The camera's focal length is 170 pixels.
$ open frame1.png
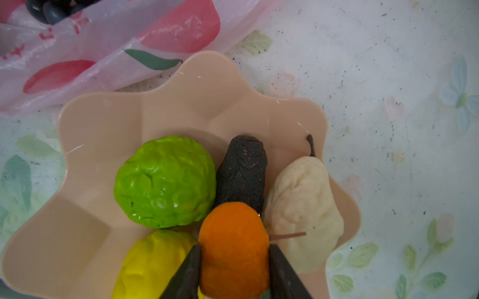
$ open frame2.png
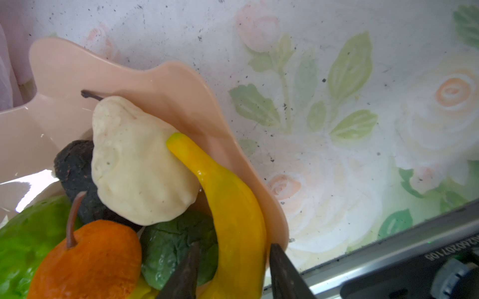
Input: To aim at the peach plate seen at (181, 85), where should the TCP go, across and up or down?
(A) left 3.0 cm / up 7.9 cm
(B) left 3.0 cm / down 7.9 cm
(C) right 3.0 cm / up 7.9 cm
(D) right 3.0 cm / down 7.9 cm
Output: (A)
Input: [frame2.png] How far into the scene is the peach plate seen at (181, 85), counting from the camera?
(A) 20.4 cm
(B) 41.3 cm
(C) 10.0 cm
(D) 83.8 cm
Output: (C)
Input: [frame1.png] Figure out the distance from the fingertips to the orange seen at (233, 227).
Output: 1.8 cm
